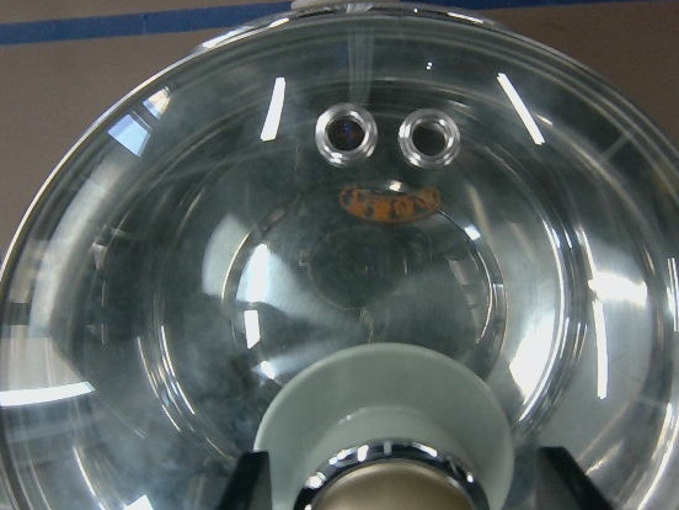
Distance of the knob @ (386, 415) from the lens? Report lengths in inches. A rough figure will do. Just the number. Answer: 5
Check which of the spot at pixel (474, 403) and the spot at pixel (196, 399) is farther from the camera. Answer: spot at pixel (196, 399)
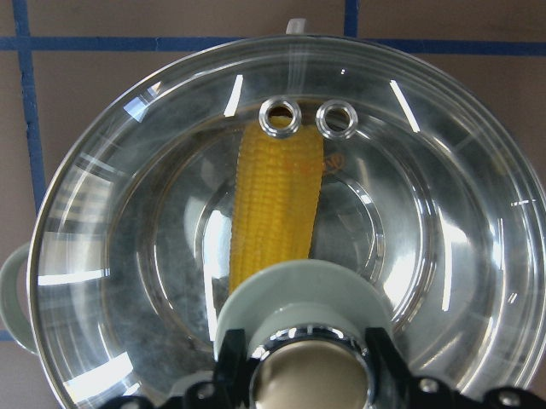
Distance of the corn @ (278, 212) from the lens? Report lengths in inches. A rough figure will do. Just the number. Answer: 9
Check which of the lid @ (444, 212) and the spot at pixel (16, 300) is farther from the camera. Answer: lid @ (444, 212)
